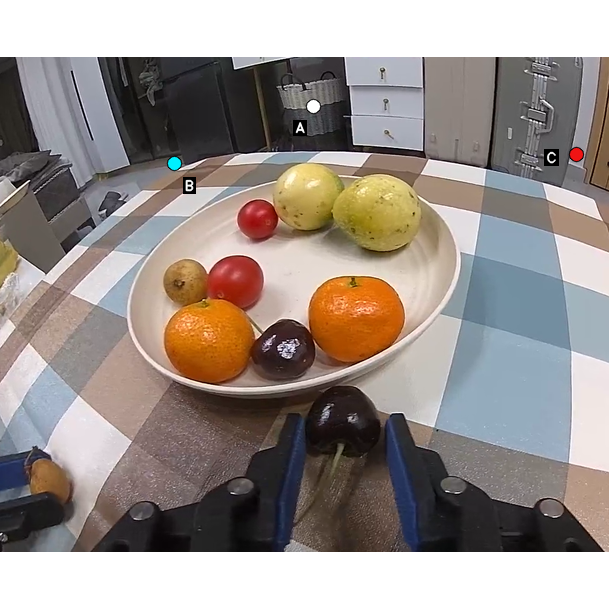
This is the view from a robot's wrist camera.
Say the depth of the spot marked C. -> About 143.6 cm
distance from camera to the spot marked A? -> About 171.1 cm
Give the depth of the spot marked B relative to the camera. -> About 253.1 cm
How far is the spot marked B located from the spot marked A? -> About 142.4 cm
